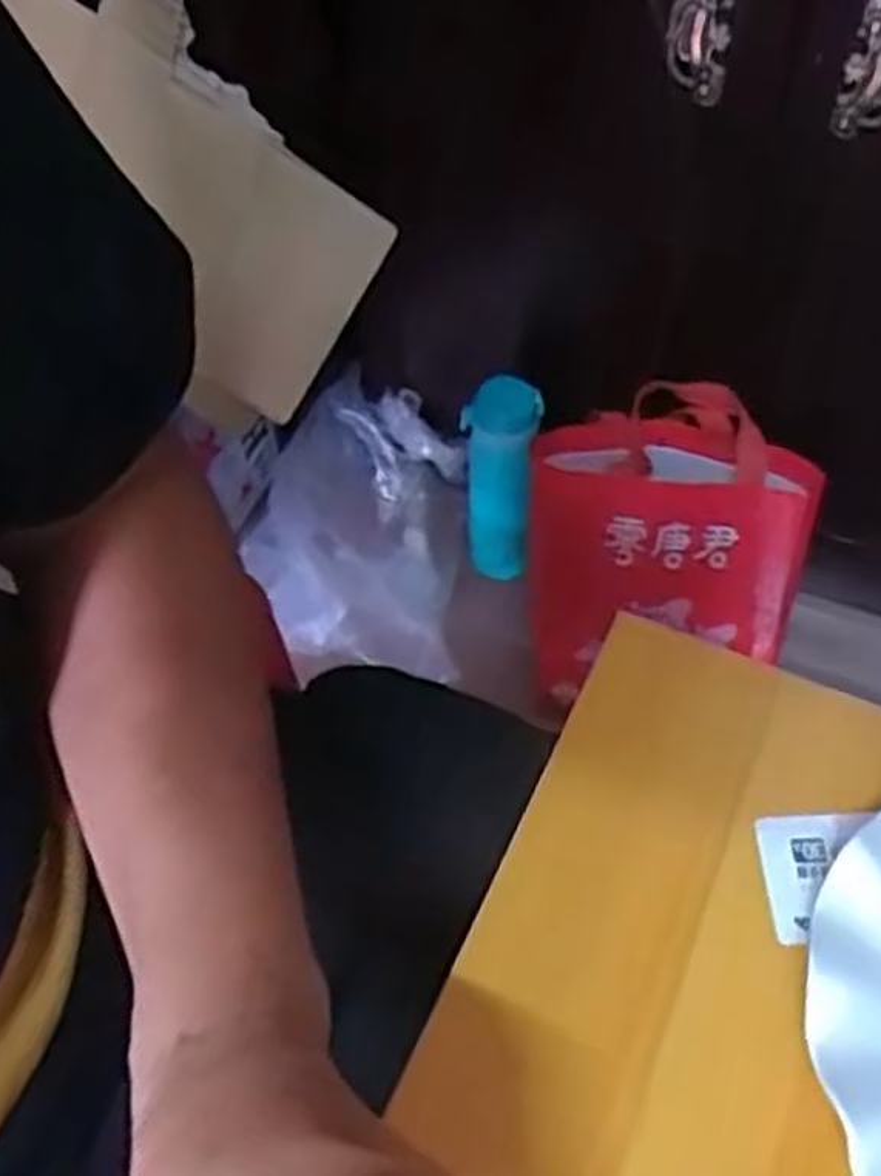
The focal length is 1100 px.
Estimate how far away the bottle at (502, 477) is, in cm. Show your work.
Opposite edges: (509, 374), (483, 575)
Real span ≈ 18.9 cm
Apparent span = √((509 - 483)² + (575 - 374)²) = 203 px
Depth = focal length × real span / apparent span = 1100 × 18.9 / 203 = 102.4 cm
